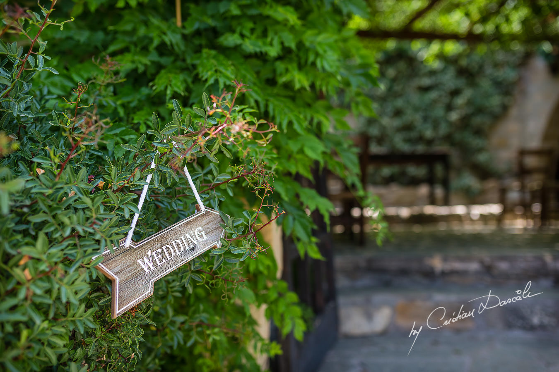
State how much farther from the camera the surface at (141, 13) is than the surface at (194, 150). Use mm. 488 millimeters
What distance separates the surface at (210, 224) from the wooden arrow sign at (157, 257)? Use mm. 134 millimeters
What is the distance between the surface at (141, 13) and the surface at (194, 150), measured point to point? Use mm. 701 millimeters
